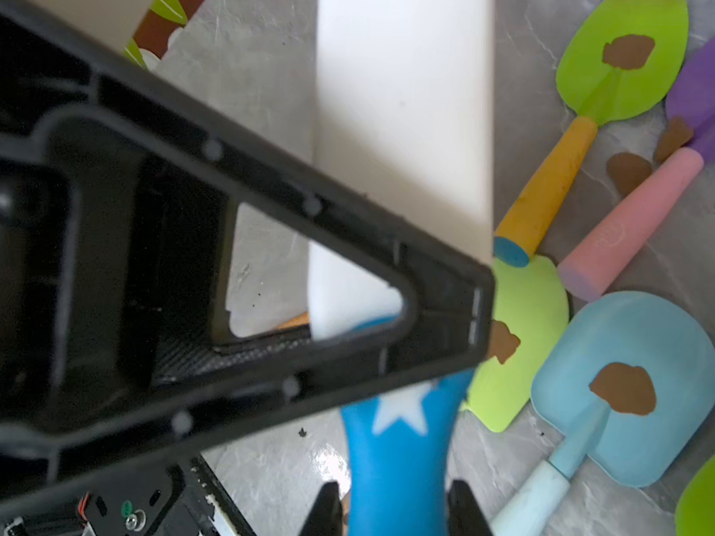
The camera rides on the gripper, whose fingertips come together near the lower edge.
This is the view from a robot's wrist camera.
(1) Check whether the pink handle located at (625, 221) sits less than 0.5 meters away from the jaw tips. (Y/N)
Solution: Y.
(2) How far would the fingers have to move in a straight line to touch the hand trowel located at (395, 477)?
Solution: 2.6 centimeters.
